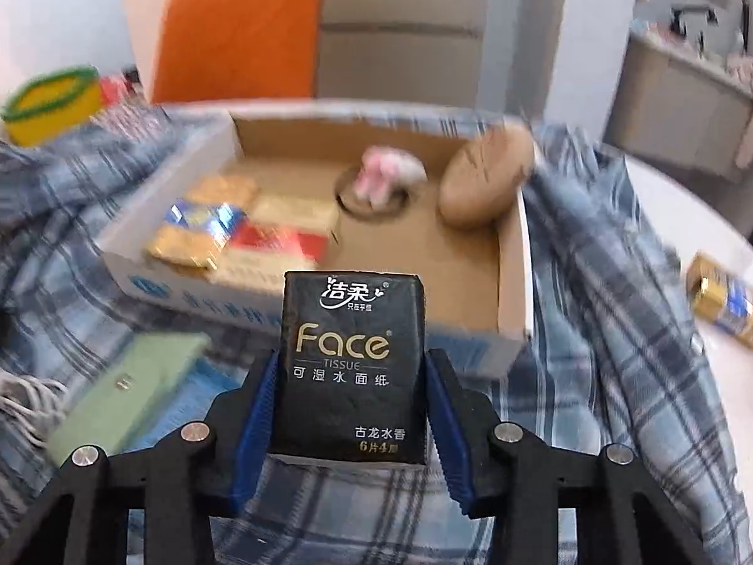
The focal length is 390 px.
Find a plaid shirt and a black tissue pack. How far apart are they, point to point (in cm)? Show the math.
Plaid shirt: pixel (332, 559), depth ≈ 11.3 cm
Black tissue pack: pixel (349, 397), depth ≈ 10.8 cm
Difference across the image ≈ 7.3 cm
Depth difference = 11.3 - 10.8 = 0.5 cm
Distance = √(difference across the image² + depth difference²) = √(7.3² + 0.5²) = 7.3 cm
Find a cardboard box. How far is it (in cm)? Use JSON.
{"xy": [293, 147], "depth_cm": 32.5}
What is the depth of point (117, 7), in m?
2.284
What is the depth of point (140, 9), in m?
1.274
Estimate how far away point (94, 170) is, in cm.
30.6
